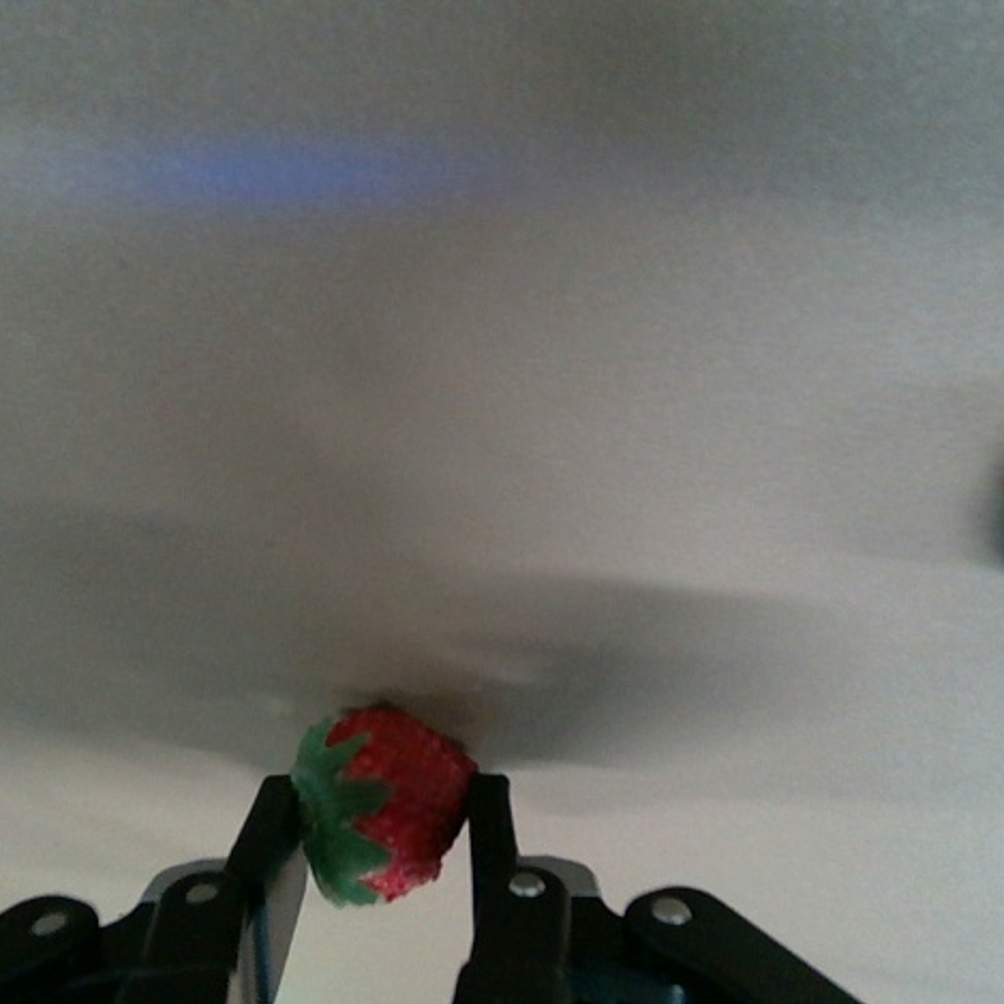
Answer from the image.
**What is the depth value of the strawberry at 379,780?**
approximately 139 mm

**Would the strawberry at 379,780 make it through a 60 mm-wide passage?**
yes

